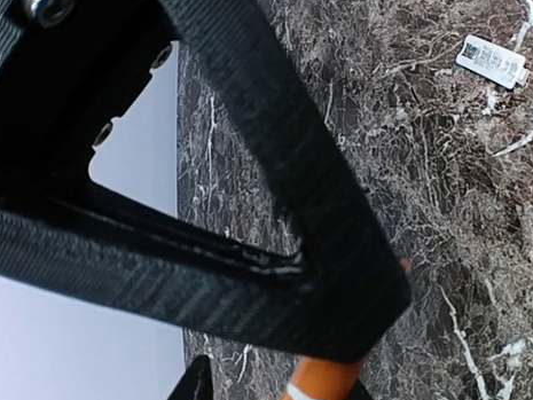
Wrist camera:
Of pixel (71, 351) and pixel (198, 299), pixel (198, 299) is higher.
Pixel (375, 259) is 20.6 cm above the countertop.
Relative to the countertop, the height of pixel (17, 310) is 25.9 cm.
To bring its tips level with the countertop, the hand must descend 18.8 cm.
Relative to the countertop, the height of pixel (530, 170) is 0.0 cm.
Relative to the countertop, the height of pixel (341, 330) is 20.7 cm.
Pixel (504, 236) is 0.0 cm above the countertop.
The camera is 24.7 cm above the countertop.
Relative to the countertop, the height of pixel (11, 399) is 27.3 cm.
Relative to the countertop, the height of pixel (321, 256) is 21.3 cm.
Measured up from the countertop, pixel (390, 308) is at 20.1 cm.
